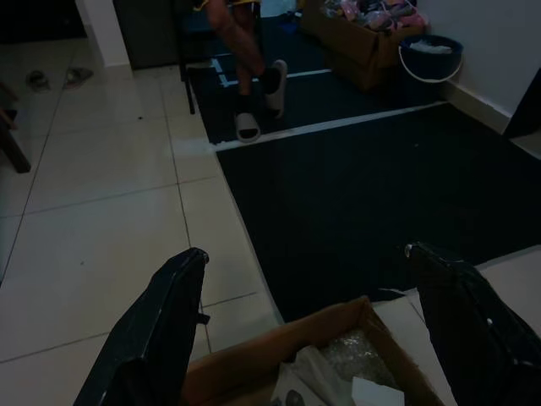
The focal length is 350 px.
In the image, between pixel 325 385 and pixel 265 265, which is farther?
pixel 265 265

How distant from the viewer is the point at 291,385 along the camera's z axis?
2.581 ft

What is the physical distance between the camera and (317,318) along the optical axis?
0.766 meters

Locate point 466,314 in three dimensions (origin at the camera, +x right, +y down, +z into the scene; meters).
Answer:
(0.044, 0.026, 0.080)

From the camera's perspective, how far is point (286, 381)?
0.793 metres

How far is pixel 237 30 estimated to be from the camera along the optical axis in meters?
1.291

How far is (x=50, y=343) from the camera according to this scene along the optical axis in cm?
87.5

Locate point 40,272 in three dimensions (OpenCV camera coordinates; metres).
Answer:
(-0.691, 0.204, 1.022)

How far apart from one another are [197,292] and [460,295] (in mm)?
70

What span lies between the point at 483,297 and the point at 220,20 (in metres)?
1.342

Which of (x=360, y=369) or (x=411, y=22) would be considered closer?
(x=360, y=369)

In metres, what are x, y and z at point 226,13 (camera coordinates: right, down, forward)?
(-0.171, -0.672, 1.231)

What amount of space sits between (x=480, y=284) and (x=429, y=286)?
0.059ft

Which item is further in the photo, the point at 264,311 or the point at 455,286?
the point at 264,311

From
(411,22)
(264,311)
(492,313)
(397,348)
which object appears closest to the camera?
(492,313)

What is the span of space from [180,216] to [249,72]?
703 millimetres

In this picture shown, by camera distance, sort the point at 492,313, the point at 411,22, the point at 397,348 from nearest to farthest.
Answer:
the point at 492,313 → the point at 397,348 → the point at 411,22

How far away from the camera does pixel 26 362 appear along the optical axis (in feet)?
2.777

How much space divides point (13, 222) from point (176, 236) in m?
0.566

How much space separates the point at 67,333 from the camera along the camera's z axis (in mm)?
893

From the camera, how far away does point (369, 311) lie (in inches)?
30.33

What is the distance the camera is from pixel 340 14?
5.939ft

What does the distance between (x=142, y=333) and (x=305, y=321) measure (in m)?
0.729
